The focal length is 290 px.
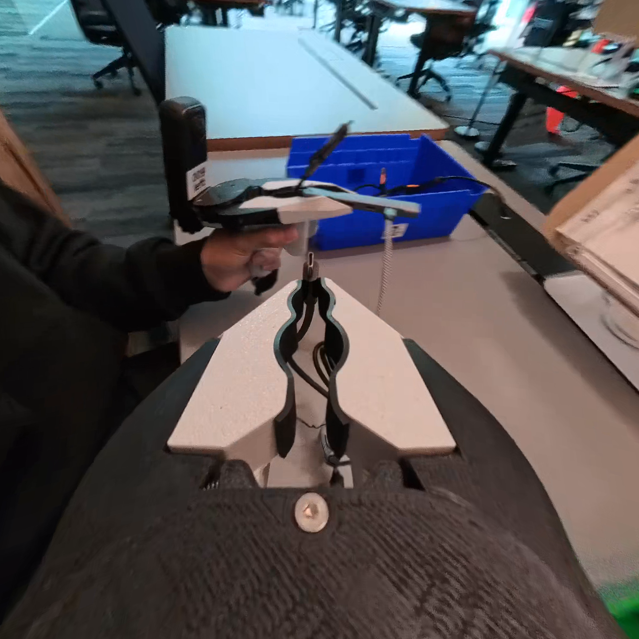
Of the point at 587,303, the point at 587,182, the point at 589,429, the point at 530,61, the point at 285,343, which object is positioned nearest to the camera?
the point at 285,343

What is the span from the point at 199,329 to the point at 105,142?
2.57m

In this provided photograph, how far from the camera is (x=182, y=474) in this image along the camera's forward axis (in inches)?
2.32

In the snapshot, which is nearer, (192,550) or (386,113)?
(192,550)

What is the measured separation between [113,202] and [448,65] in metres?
5.07

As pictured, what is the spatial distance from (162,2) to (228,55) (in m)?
2.90

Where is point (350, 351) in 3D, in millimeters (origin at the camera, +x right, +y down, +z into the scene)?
(9, 10, 90)

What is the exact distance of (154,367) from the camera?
415mm

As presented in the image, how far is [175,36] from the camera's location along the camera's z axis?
47.13 inches

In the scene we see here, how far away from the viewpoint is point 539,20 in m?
3.14

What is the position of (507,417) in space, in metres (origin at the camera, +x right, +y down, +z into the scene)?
(0.224, 0.117, 0.364)

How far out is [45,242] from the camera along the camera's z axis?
0.35 m

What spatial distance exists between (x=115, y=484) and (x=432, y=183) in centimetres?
61.7

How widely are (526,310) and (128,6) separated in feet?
4.76

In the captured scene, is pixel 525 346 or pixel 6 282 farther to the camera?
pixel 525 346

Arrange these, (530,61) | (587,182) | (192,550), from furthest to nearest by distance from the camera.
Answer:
(530,61), (587,182), (192,550)

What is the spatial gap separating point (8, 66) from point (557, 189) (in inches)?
202.41

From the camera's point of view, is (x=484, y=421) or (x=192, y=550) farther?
(x=484, y=421)

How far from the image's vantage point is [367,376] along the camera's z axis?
0.268ft

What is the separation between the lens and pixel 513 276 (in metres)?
0.52

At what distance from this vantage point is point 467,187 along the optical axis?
517mm

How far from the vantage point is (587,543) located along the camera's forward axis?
11.71 inches

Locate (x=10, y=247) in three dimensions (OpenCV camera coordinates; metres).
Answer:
(-0.341, -0.080, 0.311)
